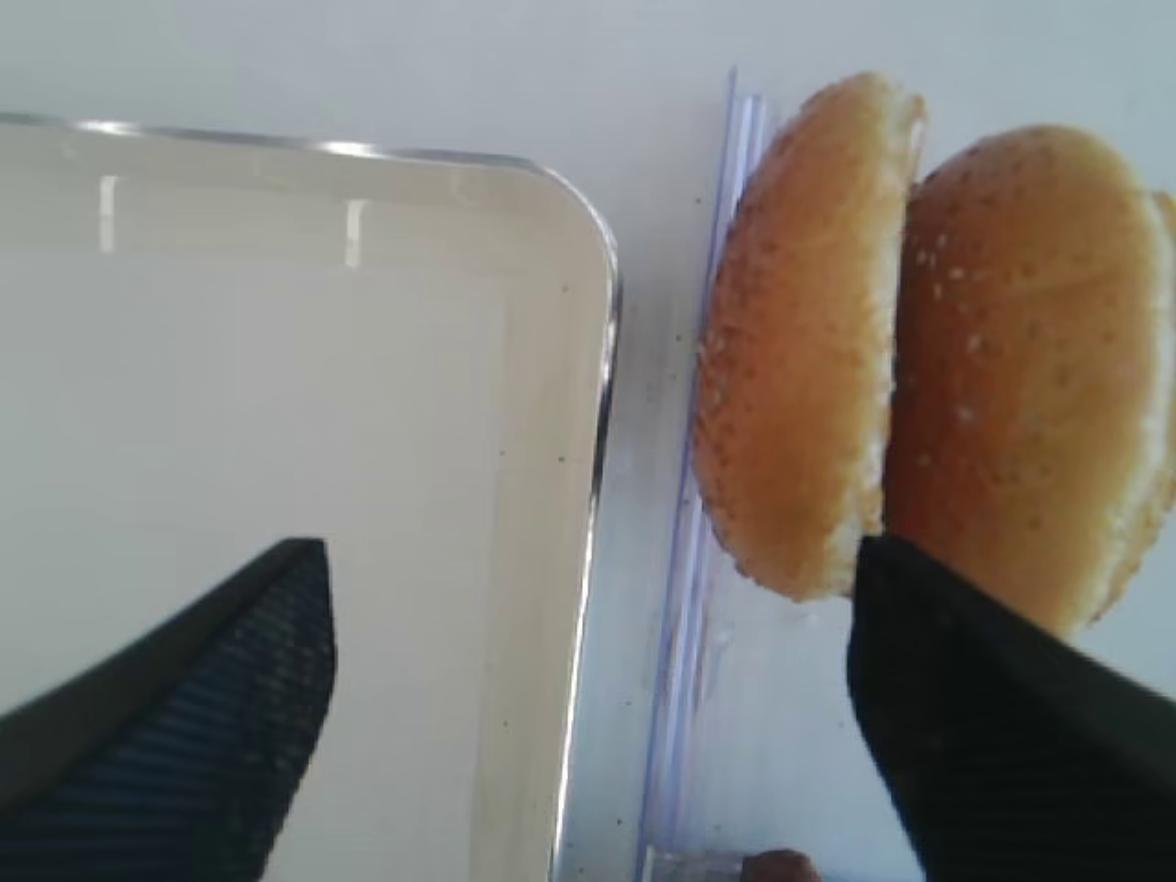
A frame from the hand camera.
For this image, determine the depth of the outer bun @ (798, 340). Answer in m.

0.131

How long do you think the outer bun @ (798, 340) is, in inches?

3.3

